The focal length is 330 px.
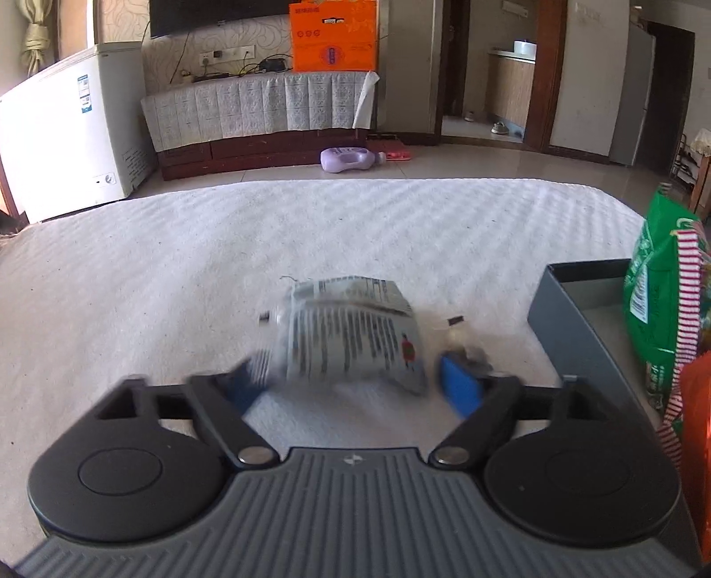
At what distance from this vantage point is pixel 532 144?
8.440 ft

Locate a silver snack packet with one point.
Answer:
(351, 331)

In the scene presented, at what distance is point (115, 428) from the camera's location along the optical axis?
5.6 centimetres

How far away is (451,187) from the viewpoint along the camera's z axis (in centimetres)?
36.6

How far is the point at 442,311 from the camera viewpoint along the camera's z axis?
8.30 inches

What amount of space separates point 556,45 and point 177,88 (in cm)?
285.5

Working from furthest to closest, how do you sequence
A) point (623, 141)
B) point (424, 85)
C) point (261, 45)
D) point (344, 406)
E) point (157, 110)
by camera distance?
point (623, 141) → point (424, 85) → point (261, 45) → point (157, 110) → point (344, 406)

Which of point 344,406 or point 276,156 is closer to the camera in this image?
point 344,406

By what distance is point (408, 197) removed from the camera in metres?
0.341

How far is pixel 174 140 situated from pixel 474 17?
335.7 cm

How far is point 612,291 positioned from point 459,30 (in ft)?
12.677

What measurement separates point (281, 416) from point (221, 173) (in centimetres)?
194.6

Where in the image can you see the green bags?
(653, 307)

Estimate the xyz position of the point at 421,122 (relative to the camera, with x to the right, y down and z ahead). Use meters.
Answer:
(0.484, -1.131, 2.183)

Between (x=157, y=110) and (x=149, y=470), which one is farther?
(x=157, y=110)

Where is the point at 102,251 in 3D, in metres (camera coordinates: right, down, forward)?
(-0.259, -0.027, 0.266)

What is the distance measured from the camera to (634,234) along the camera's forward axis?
30.6cm

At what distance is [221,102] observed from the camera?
60.94 inches

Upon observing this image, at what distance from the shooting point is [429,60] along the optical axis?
74.37 inches
